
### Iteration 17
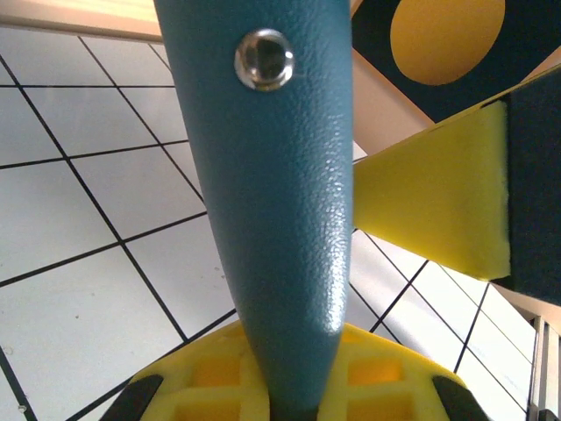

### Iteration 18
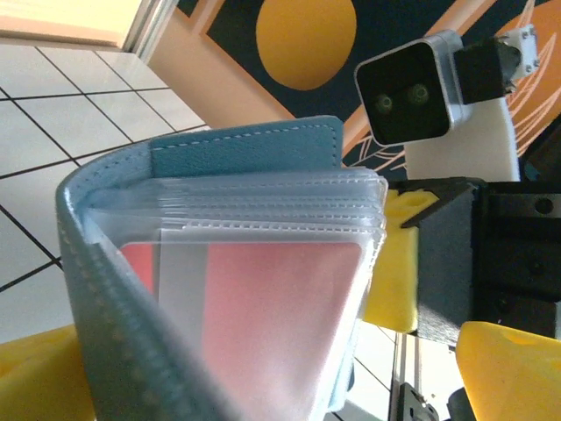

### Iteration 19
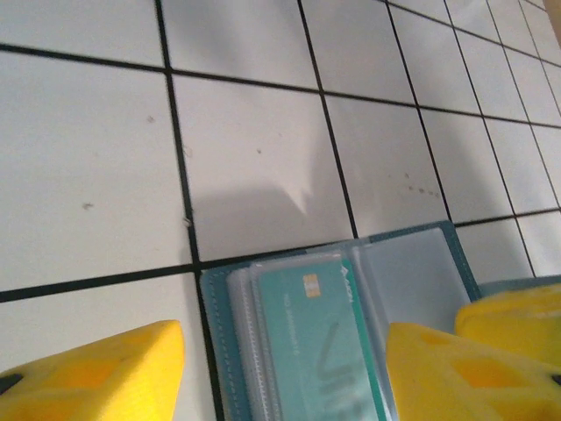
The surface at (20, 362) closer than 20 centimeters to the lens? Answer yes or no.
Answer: Yes
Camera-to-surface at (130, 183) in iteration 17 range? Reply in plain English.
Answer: 33.3 centimeters or so.
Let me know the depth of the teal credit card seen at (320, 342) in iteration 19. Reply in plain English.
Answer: Somewhere near 16.7 centimeters.
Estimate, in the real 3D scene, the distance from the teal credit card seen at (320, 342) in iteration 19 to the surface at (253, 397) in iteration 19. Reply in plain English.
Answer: Around 4.0 centimeters.
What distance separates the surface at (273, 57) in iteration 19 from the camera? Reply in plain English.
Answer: Approximately 21.4 centimeters.
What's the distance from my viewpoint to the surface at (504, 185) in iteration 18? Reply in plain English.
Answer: The depth is 14.4 centimeters.
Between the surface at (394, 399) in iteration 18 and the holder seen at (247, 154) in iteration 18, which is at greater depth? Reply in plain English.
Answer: I'd go with the surface at (394, 399) in iteration 18.
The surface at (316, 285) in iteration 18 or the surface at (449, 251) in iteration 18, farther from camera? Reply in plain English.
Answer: The surface at (449, 251) in iteration 18 is further.
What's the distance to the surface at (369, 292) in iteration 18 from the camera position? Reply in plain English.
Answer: That's 10.9 centimeters.
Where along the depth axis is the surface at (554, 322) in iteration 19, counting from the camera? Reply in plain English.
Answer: 11.4 centimeters or so.
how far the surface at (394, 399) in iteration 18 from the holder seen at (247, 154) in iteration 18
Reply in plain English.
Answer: About 50.0 centimeters, straight-line.
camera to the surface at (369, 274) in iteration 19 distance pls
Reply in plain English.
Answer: It's 20.2 centimeters away.
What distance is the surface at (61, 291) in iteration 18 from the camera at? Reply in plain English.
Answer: Maybe 29.5 centimeters.
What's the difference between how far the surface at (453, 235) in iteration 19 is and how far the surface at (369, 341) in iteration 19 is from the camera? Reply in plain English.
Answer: The surface at (453, 235) in iteration 19 is farther by 7.4 centimeters.
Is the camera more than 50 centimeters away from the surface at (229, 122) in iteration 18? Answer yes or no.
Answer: Yes
